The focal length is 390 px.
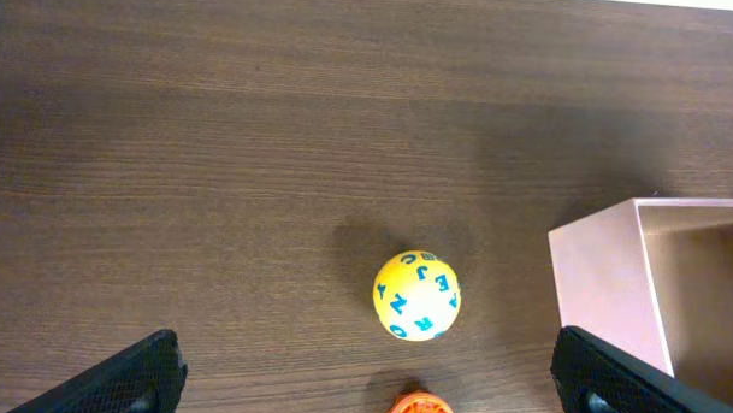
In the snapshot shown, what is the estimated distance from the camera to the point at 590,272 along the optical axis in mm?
313

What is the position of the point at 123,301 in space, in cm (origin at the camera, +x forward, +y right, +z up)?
(30.7, -19.1, -7.5)

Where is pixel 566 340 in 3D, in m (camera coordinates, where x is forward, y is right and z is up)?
(0.089, 0.047, -0.031)

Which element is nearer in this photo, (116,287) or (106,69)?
(116,287)

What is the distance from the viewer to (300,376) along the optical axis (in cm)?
30.5

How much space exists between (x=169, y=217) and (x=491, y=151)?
0.301 metres

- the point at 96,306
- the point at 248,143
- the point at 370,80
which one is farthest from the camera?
the point at 370,80

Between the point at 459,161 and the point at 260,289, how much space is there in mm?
215

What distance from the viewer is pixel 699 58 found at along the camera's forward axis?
452mm

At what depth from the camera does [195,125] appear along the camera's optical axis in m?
0.356

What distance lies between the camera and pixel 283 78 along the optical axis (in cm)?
38.1

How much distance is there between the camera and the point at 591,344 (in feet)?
0.263

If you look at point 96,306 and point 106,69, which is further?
point 106,69

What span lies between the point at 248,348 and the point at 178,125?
20.5cm

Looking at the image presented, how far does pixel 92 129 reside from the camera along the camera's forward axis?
1.131 feet

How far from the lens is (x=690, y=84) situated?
0.438m

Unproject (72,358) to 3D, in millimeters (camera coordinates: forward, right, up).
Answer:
(291, -219, -113)

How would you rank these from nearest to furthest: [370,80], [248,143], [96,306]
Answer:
1. [96,306]
2. [248,143]
3. [370,80]

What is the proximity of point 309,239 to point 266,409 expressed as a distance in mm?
137

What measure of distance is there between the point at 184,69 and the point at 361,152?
185mm

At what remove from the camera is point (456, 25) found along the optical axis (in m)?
0.424

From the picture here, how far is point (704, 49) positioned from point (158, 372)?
0.624 m

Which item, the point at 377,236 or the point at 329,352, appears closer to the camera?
the point at 329,352
